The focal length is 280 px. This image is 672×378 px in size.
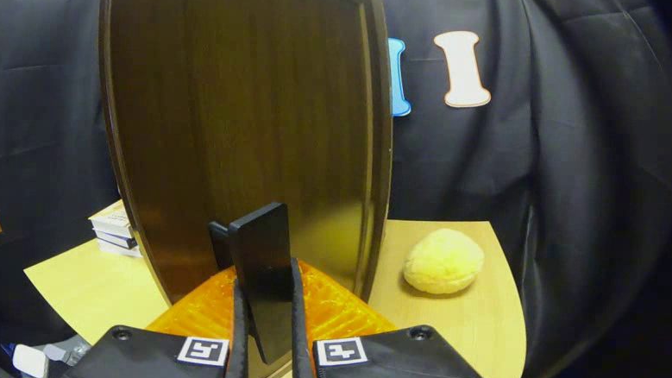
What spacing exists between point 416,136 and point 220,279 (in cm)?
94.7

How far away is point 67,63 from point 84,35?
0.620 ft

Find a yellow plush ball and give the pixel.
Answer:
(443, 261)

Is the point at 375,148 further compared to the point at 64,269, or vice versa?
the point at 64,269

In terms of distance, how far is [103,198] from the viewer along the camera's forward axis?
1.014 m

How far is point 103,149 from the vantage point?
95.7cm

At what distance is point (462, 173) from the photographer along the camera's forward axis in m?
0.969

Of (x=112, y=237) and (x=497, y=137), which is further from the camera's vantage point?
(x=497, y=137)

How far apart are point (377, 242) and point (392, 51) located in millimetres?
811

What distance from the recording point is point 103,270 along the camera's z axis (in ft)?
1.739

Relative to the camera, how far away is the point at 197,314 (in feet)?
0.292

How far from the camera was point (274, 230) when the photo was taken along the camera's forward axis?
122 millimetres

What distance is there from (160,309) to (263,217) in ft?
1.821

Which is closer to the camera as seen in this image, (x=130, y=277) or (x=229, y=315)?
(x=229, y=315)

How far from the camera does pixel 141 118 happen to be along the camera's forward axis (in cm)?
9.2

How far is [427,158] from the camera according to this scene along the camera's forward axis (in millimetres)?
983

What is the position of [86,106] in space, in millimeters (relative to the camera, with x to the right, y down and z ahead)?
(-1160, -402, 859)

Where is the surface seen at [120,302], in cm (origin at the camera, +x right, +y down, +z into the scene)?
(-45.4, 32.5, 44.2)
